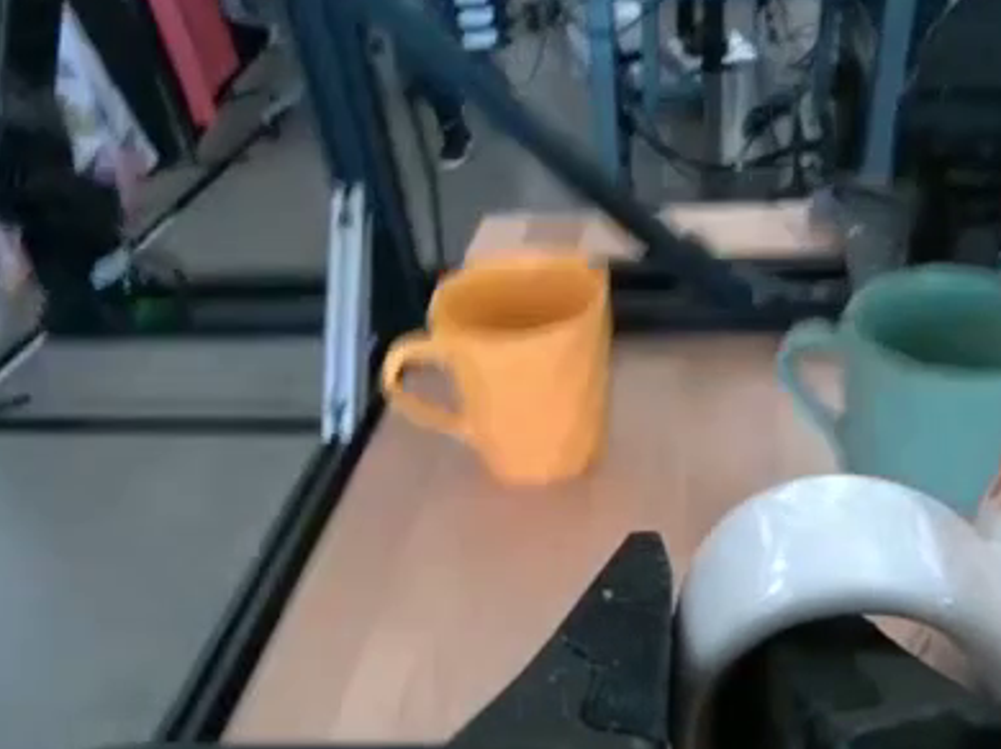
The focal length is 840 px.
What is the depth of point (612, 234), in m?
0.62
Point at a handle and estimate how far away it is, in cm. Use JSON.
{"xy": [414, 350], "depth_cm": 41.3}
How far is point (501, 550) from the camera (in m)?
0.41
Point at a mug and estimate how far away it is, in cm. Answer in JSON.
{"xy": [532, 355], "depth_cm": 38.7}
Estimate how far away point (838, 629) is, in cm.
7.8
